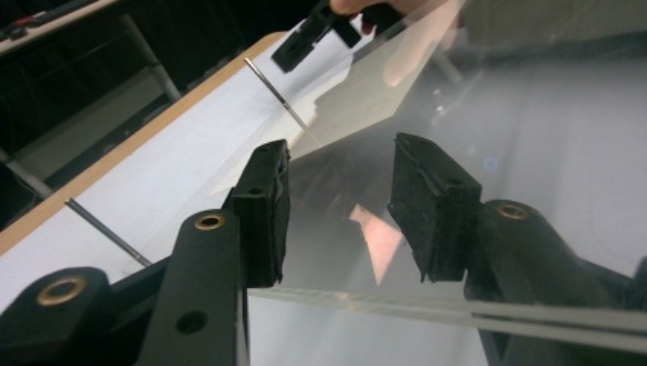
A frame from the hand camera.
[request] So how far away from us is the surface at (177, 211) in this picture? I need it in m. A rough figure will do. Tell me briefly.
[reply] Roughly 0.30 metres.
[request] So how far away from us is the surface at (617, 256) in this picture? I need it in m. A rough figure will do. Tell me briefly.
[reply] Roughly 0.16 metres.
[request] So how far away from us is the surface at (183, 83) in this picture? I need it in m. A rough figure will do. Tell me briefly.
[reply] Roughly 2.28 metres.
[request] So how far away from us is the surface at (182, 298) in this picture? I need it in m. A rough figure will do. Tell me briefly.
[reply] Roughly 0.06 metres.
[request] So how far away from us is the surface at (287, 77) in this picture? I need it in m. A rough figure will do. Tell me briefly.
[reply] Roughly 0.45 metres.
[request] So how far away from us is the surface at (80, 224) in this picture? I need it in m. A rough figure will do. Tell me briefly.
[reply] Roughly 0.33 metres.
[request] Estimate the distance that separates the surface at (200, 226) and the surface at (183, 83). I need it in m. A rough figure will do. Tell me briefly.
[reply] Estimated: 2.49 metres.
